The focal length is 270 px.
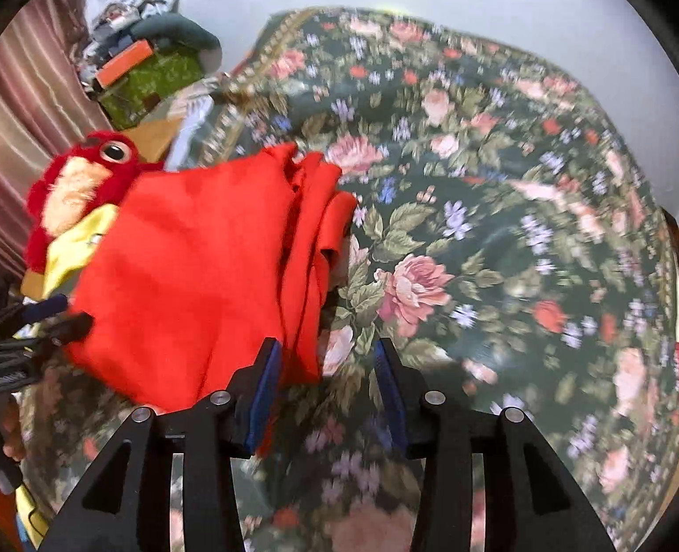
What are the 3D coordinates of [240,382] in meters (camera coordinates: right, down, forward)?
(-0.033, 0.036, 0.083)

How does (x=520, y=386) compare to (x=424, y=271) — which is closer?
(x=520, y=386)

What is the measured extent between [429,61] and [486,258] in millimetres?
306

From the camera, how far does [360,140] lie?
291mm

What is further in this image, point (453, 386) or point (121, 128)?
point (121, 128)

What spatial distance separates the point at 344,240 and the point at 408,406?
14.1 centimetres

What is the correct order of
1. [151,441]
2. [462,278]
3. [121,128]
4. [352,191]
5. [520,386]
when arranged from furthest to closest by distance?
1. [121,128]
2. [352,191]
3. [462,278]
4. [520,386]
5. [151,441]

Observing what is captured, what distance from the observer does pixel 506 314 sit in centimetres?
11.9

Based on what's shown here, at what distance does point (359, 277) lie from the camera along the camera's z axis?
0.176 m

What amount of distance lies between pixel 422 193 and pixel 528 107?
22.3 centimetres

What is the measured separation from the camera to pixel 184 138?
0.290 meters

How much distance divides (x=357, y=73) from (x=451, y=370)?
31.9 cm

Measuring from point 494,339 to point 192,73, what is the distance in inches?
64.44

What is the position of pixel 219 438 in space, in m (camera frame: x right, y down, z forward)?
(-0.032, 0.043, 0.058)

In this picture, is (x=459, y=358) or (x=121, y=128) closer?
(x=459, y=358)

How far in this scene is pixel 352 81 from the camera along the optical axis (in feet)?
0.850

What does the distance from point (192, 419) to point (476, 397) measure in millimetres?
119

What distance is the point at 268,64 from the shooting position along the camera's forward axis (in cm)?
25.8

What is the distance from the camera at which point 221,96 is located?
0.909 feet

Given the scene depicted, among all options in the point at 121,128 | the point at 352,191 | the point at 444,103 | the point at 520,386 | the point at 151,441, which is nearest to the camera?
the point at 151,441

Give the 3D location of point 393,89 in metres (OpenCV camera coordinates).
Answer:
(0.067, -0.223, 0.265)

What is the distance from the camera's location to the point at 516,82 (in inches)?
9.58

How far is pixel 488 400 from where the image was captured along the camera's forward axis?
0.106m
